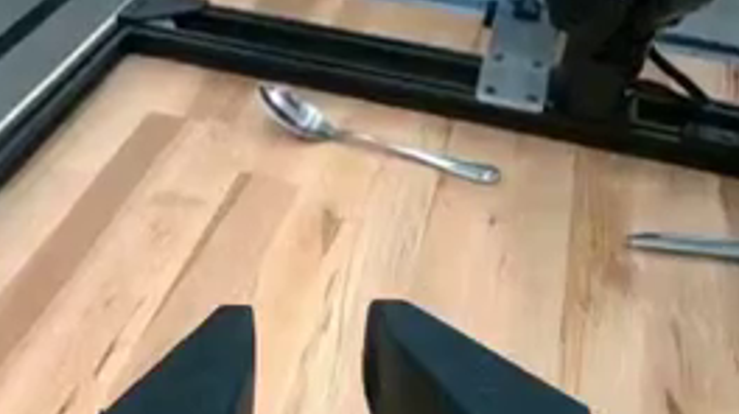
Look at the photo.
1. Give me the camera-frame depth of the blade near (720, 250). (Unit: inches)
24.3 in
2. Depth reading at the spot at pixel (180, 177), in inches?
24.0 in
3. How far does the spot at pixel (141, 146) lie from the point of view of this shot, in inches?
24.8 in
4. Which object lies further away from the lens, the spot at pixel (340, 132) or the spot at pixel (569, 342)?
The spot at pixel (340, 132)
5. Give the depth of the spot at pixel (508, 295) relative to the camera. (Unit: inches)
22.1 in
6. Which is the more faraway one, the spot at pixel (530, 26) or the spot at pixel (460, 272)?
The spot at pixel (530, 26)
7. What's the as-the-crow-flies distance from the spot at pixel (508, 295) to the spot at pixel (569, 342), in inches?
1.8 in
